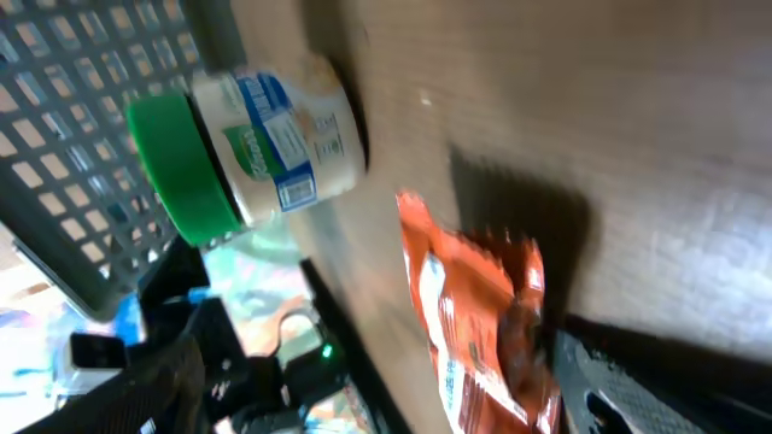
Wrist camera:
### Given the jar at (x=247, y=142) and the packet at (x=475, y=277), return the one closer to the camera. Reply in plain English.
Comparing the jar at (x=247, y=142) with the packet at (x=475, y=277), the nearer to the camera is the packet.

